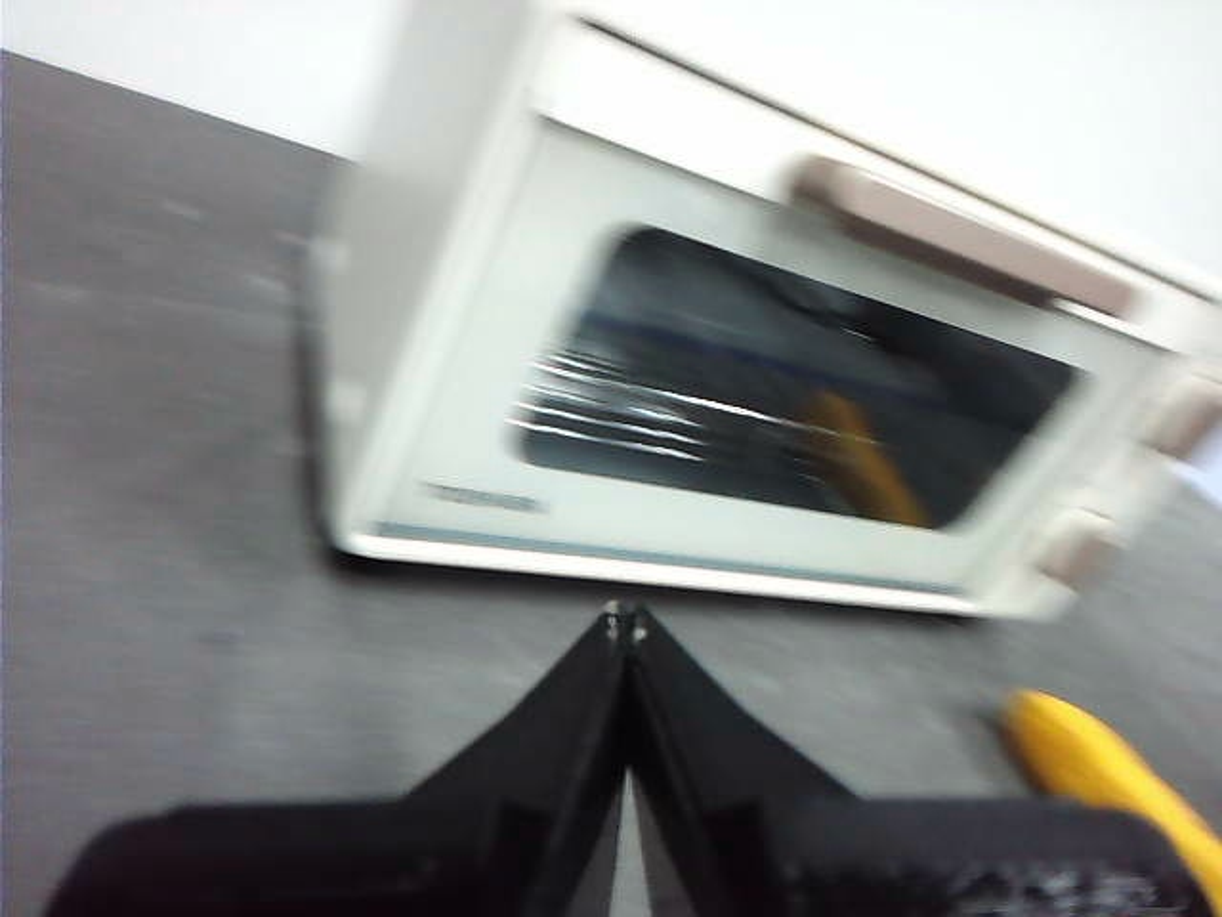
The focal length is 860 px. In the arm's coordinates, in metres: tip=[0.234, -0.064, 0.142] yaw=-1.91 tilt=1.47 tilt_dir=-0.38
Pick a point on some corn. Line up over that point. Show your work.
Corn: at (1108, 767)
Going straight down, the gripper lands: below the picture
Gap right in the picture ~ 0.251 m
Gap up in the picture ~ 0.161 m
Picture right, in the arm's axes = (cos(yaw), sin(yaw)) = (cos(-1.91), sin(-1.91)) = (-0.333, -0.943)
Picture up, in the arm's axes = (-sin(yaw), cos(yaw)) = (0.943, -0.333)
Move = gap right * picture right + gap up * picture up = 0.251 * (-0.333, -0.943) + 0.161 * (0.943, -0.333) = (0.068, -0.290) m
Goal = tip + move = (0.234, -0.064) + (0.068, -0.290) = (0.302, -0.354) m
Length of the move = sqrt(0.068**2 + (-0.290)**2) = 0.298 m
Already lined up (within 0.02 m)? 0.298 >= 0.02, so no
